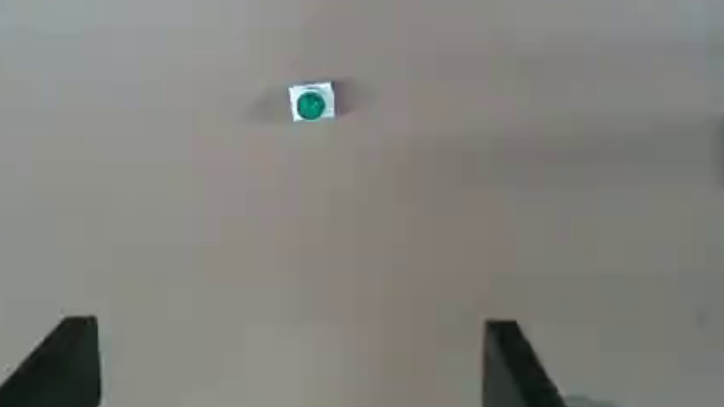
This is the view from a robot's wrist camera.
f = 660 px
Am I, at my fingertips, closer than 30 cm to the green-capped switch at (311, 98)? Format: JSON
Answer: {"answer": false}
